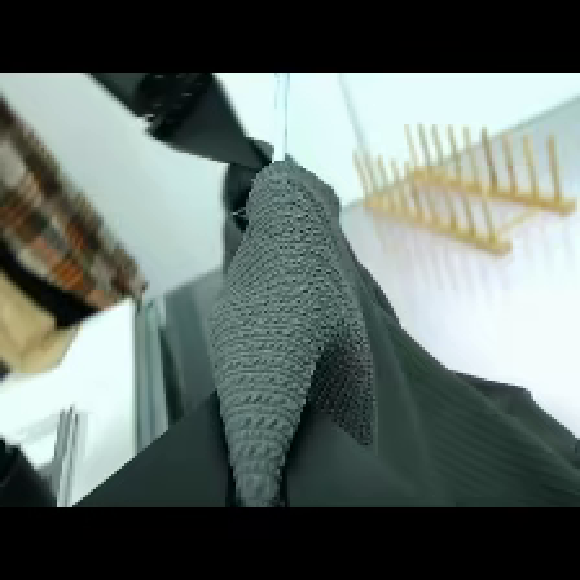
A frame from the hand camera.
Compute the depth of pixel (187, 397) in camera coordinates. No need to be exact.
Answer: The camera is 0.79 m from pixel (187, 397).
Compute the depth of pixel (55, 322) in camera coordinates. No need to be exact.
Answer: The camera is 1.25 m from pixel (55, 322).
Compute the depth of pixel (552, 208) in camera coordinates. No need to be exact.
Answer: The camera is 0.81 m from pixel (552, 208).
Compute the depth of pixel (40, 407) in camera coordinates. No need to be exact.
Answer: The camera is 0.94 m from pixel (40, 407).
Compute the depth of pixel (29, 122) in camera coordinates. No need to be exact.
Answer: The camera is 1.13 m from pixel (29, 122).
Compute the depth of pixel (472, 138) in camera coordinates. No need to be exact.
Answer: The camera is 1.17 m from pixel (472, 138).
